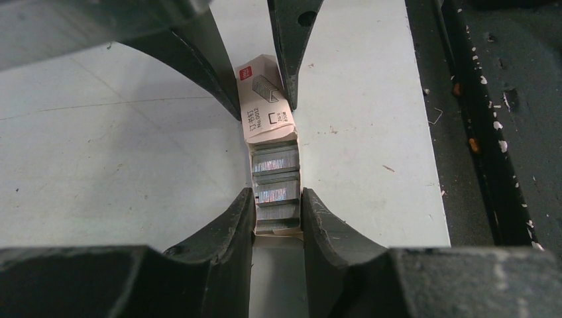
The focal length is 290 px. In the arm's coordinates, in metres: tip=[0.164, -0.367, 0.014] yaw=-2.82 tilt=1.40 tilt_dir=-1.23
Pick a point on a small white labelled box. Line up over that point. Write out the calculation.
Small white labelled box: pixel (266, 101)
Going straight down, the gripper lands at: (279, 193)
Gap right in the picture ≈ -0.006 m
Gap up in the picture ≈ 0.052 m
Picture right, in the arm's axes = (cos(yaw), sin(yaw)) = (cos(-2.82), sin(-2.82)) = (-0.949, -0.316)
Picture up, in the arm's axes = (-sin(yaw), cos(yaw)) = (0.316, -0.949)
Move = gap right * picture right + gap up * picture up = -0.006 * (-0.949, -0.316) + 0.052 * (0.316, -0.949) = (0.022, -0.047) m
New position = tip + move = (0.164, -0.367) + (0.022, -0.047) = (0.186, -0.414) m
Distance to move = sqrt(0.022^2 + (-0.047)^2) = 0.052 m
Lined up before moving (within 0.02 m)? 0.052 >= 0.02, so no
